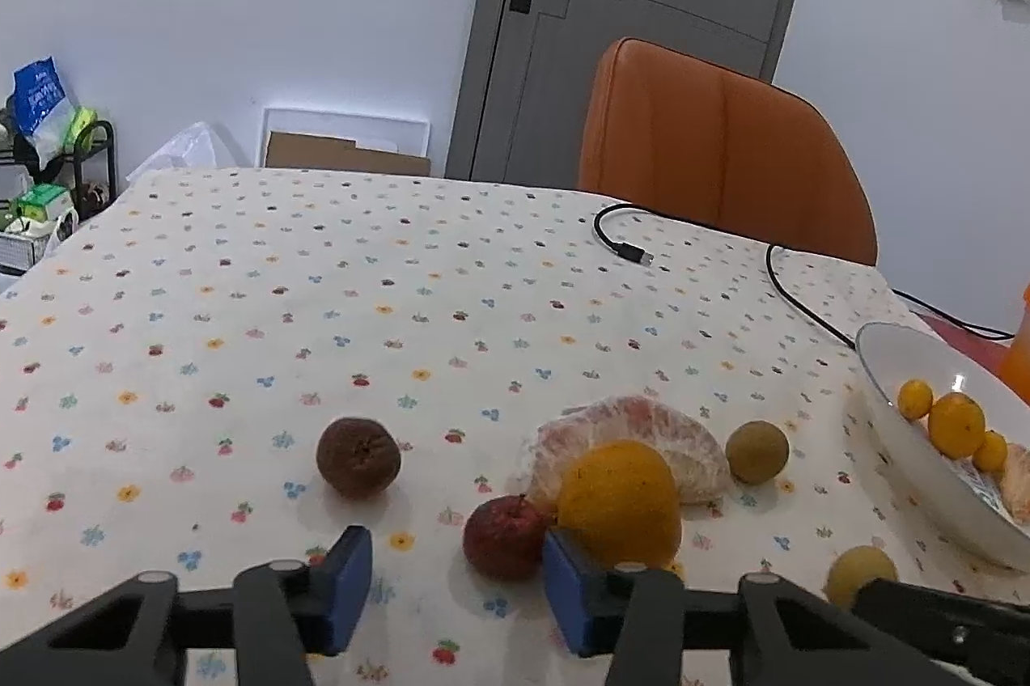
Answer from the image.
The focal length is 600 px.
The width across the dark fruit at pixel <356, 455> works out to 2.5 centimeters.
From where the picture was taken, the dark fruit at pixel <356, 455> is about 17.6 centimeters away.
